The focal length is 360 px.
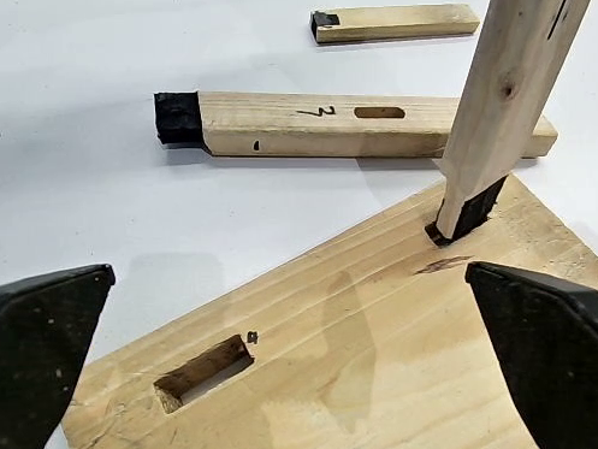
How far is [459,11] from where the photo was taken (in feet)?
0.995

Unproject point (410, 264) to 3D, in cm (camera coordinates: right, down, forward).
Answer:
(5.1, 1.8, 16.9)

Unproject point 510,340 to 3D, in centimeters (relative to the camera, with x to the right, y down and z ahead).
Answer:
(4.6, 2.6, 8.1)

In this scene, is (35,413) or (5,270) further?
(5,270)

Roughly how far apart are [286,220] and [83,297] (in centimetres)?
12.7

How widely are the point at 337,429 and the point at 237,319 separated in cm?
5.6

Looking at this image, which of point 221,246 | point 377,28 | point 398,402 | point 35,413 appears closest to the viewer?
point 35,413

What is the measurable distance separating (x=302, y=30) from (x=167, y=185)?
0.561ft

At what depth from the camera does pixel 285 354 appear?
0.463 ft

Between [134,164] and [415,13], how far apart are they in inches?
9.30

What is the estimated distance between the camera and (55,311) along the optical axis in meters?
0.073

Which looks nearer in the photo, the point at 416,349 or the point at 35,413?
the point at 35,413

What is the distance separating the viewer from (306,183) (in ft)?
0.700

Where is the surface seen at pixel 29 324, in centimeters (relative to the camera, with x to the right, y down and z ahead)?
(-5.1, 1.9, 6.6)

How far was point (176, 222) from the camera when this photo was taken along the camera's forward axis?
19.1 centimetres

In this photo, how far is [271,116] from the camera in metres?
0.208

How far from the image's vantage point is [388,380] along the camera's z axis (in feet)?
0.454

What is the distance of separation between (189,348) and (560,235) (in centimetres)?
17.9

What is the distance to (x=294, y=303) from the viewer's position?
15.5cm

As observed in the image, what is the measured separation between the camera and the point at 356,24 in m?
0.280

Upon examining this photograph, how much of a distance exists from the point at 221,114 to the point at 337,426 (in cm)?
16.4

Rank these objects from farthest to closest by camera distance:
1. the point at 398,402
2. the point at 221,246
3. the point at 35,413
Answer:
the point at 221,246
the point at 398,402
the point at 35,413

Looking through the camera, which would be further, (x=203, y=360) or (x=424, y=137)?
(x=424, y=137)
